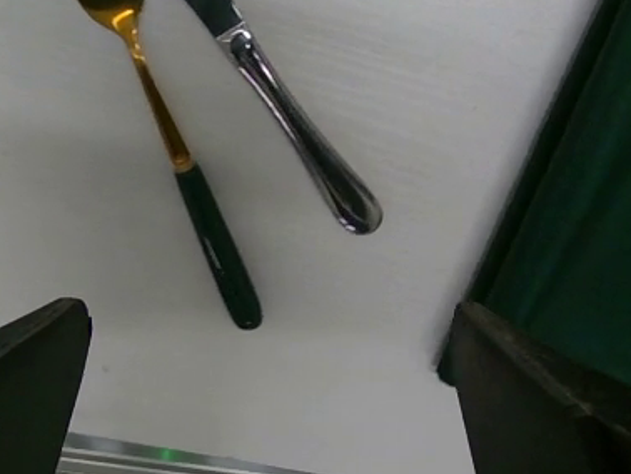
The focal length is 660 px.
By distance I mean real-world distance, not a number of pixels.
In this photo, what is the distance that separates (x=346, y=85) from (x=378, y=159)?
0.107ft

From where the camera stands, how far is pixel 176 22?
0.23 meters

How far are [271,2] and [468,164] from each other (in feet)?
0.33

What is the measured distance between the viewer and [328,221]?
0.889 ft

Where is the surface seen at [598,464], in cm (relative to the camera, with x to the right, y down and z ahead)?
(3.3, 2.6, 7.7)

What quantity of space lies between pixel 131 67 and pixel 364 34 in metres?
0.08

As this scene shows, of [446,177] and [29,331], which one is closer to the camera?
[29,331]

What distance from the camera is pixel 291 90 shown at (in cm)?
24.2

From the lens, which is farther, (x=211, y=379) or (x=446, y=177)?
(x=211, y=379)

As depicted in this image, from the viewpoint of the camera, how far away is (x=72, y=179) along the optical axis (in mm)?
253

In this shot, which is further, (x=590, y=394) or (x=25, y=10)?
(x=25, y=10)

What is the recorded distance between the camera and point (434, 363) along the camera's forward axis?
0.32 m

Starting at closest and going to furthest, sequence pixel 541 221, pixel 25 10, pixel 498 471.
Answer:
pixel 498 471
pixel 25 10
pixel 541 221

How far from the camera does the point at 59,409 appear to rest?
0.13 meters

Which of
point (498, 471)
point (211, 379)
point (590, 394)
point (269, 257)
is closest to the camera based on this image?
point (590, 394)

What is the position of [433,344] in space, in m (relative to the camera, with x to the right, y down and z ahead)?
(0.055, 0.050, 0.309)

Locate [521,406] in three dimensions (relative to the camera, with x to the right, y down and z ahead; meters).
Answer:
(0.032, 0.026, 0.101)

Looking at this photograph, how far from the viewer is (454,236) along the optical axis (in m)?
0.28

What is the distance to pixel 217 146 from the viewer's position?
0.821ft

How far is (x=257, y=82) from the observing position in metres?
0.24

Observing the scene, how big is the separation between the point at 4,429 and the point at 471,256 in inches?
8.54

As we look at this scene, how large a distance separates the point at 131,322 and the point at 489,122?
17.4 cm

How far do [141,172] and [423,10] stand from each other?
0.397ft
